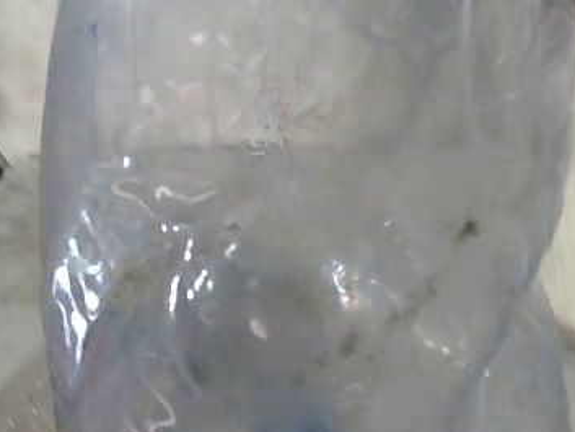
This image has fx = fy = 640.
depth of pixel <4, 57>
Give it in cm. 73.7 cm
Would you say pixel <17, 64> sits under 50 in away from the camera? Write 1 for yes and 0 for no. 1
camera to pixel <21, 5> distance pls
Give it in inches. 26.3 in
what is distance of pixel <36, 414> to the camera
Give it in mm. 482 mm
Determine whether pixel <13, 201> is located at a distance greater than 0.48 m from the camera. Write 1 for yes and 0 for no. 1
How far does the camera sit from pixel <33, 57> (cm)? 71.6 cm
